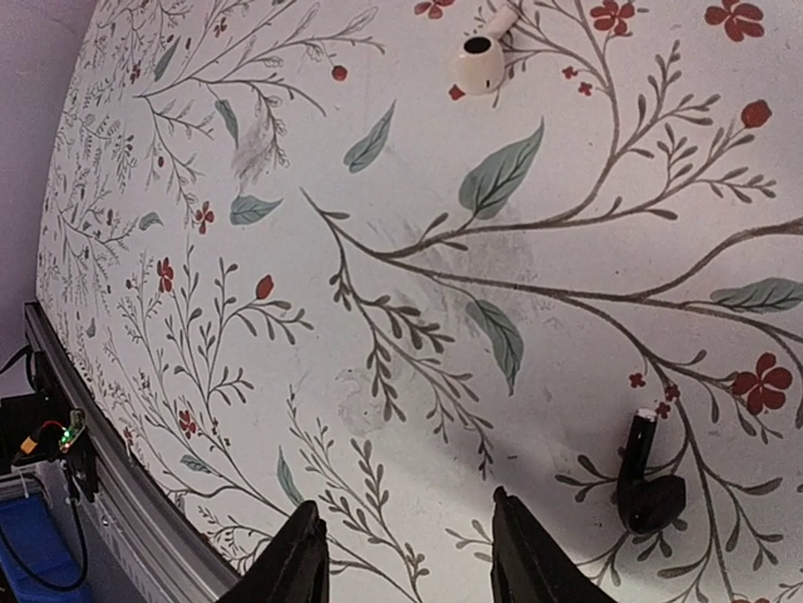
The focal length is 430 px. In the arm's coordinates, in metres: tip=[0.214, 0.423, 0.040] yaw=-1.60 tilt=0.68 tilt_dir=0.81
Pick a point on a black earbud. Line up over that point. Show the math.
Black earbud: pixel (650, 503)
Spot straight below the gripper: (460, 474)
Offset right in the image ≈ 0.054 m
Offset up in the image ≈ 0.003 m
Image right, in the arm's axes = (cos(yaw), sin(yaw)) = (cos(-1.60), sin(-1.60)) = (-0.029, -1.000)
Image up, in the arm's axes = (-sin(yaw), cos(yaw)) = (1.000, -0.029)
Move = offset right × image right + offset up × image up = 0.054 × (-0.029, -1.000) + 0.003 × (1.000, -0.029) = (0.001, -0.054) m
Goal = tip + move = (0.214, 0.423) + (0.001, -0.054) = (0.215, 0.369) m
Distance to move = √(0.001² + (-0.054)²) = 0.054 m
Lined up before the move (within 0.02 m)? 0.054 ≥ 0.02, so no
